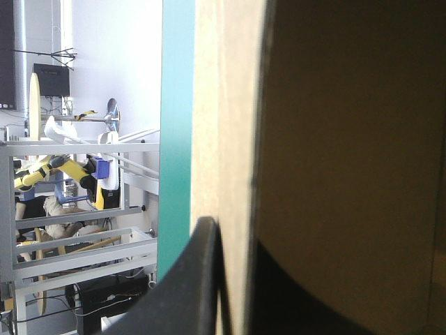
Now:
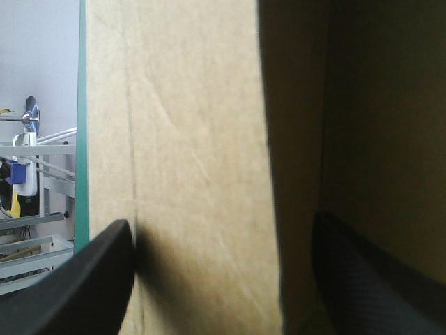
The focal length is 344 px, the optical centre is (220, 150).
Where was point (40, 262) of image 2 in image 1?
[121, 252]
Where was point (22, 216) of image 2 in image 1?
[105, 208]
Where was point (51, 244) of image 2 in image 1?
[131, 235]
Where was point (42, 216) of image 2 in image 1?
[122, 209]
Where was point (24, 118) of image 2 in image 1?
[106, 118]
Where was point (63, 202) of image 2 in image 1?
[141, 196]
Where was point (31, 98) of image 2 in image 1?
[112, 100]
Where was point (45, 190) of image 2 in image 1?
[125, 184]
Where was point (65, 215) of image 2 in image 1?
[143, 208]
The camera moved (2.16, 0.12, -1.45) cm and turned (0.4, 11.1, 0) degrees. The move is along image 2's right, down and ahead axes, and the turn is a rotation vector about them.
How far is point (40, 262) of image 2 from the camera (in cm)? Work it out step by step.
Match in image 1: (121, 252)
Lens distortion: small
Without the rotation = (121, 252) rotated by (-0.4, -11.1, 0) degrees = (43, 263)
Parallax in x = 43 - 40 = 3 px, too small to triangulate
Depth by eye ≈ 235.3 cm
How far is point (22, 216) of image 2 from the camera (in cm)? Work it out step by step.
Match in image 1: (105, 208)
Lens distortion: small
Without the rotation = (105, 208) rotated by (-0.4, -11.1, 0) degrees = (24, 216)
Parallax in x = 24 - 22 = 2 px, too small to triangulate
Depth by eye ≈ 374.1 cm
